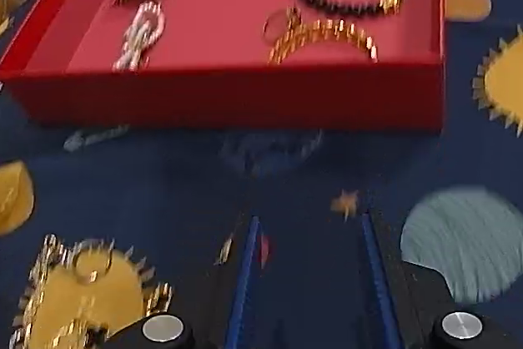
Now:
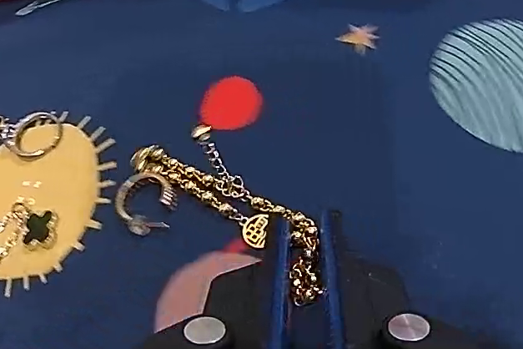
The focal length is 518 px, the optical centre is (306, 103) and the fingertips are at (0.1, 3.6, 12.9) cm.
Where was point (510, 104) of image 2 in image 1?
[458, 262]
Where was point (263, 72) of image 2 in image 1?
[271, 229]
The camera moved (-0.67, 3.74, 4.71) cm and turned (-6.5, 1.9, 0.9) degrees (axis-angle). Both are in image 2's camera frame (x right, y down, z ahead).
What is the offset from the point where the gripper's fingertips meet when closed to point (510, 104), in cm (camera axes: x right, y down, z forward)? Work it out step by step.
Match in image 1: (458, 262)
Lens distortion: too large to triangulate
Estimated depth ≈ 14.1 cm
Right of the camera ≈ 5.9 cm
Down from the camera ≈ 0.1 cm
Offset = (right, down, depth) − fingertips = (5.9, 0.1, 14.1) − (0.1, 3.6, 12.9) = (5.8, -3.5, 1.2) cm
If I closed now, would that point be between the fingertips? no
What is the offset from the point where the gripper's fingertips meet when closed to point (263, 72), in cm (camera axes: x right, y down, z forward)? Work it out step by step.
Match in image 1: (271, 229)
Lens distortion: small
Corrected for the turn = (271, 229) rotated by (6.5, -1.9, -0.9) degrees = (256, 169)
Shift in y = 169 − 72 = 97 px
Pixels from centre = 169 − 103 = 66 px
Depth = (focal length × move down − pixels from centre × move ahead) ÷ shift = (518 × 3.74 − 66 × 4.71) ÷ 97 = (1937.32 − 310.86) ÷ 97 = 1626.46 ÷ 97 = 16.8 cm
Right of the camera = (x − centre x) × depth ÷ focal length = (263 − 306) × 16.8 ÷ 518 = -1.4 cm
Down from the camera = (y − centre y) × depth ÷ focal length = (72 − 103) × 16.8 ÷ 518 = -1.0 cm
Offset = (right, down, depth) − fingertips = (-1.4, -1.0, 16.8) − (0.1, 3.6, 12.9) = (-1.5, -4.6, 3.9) cm
If I closed now, would that point be between the fingertips? no
